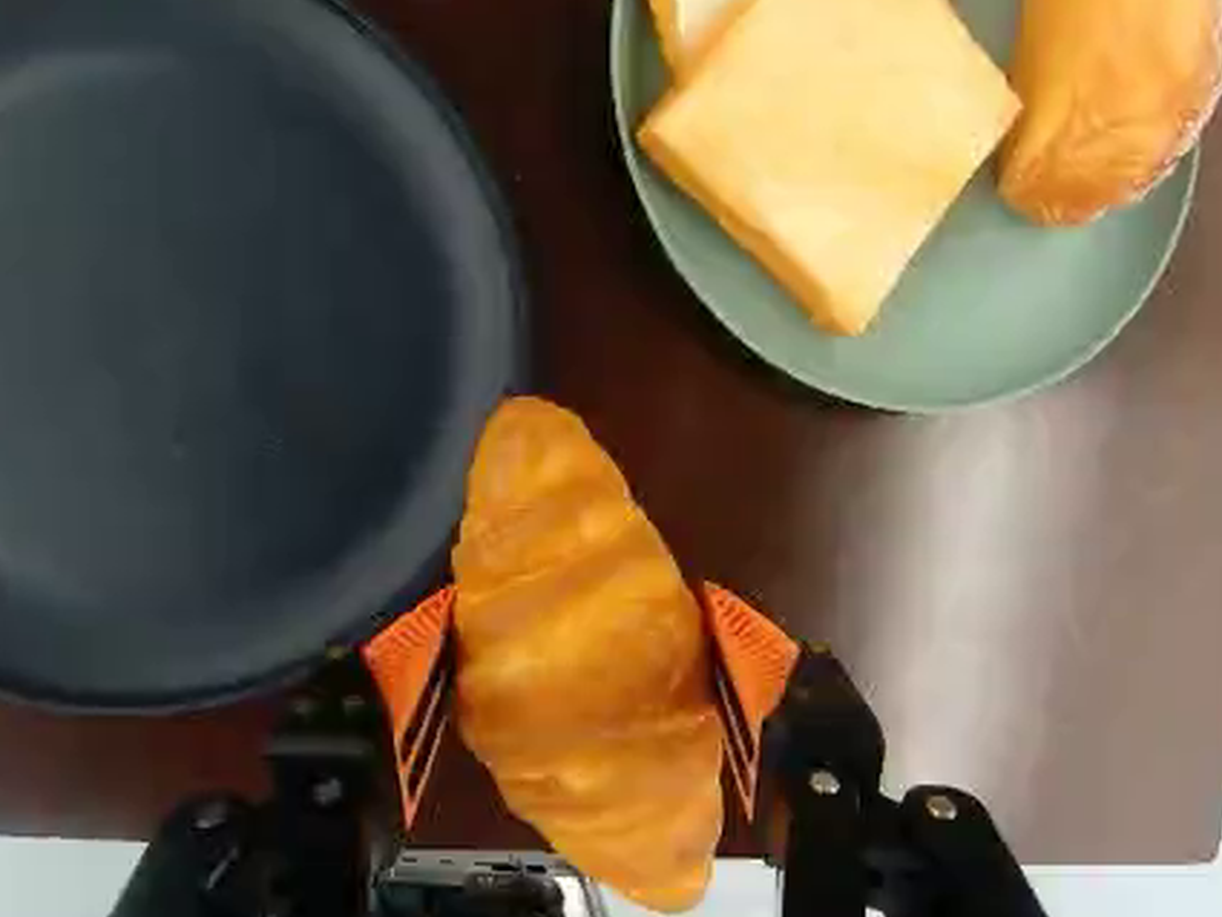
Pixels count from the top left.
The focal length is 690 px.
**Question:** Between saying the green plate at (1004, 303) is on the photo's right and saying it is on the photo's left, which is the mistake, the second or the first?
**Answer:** The second

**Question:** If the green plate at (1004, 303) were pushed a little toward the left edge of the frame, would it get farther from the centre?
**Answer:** No

